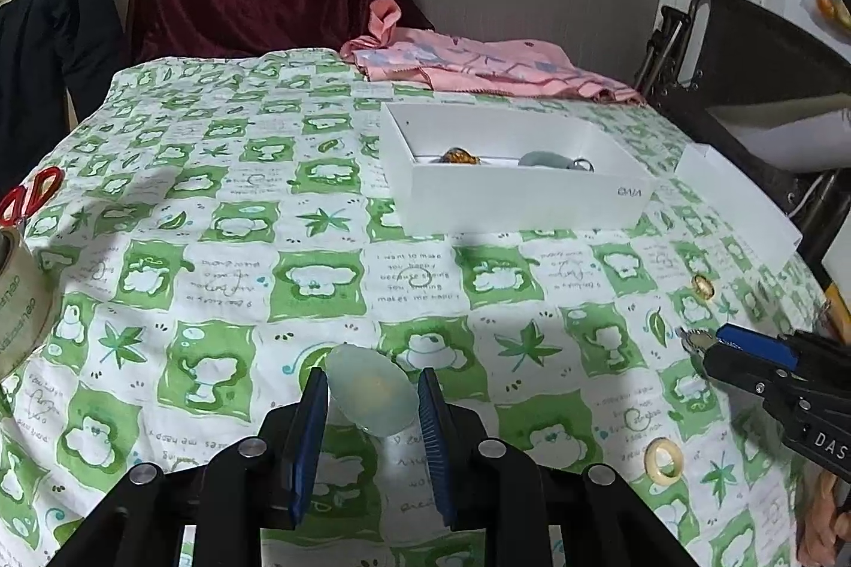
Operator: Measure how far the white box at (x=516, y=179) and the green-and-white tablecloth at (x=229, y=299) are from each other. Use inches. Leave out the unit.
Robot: 6.3
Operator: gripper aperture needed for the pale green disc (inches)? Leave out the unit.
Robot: 1.0
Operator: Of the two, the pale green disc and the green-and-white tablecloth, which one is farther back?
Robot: green-and-white tablecloth
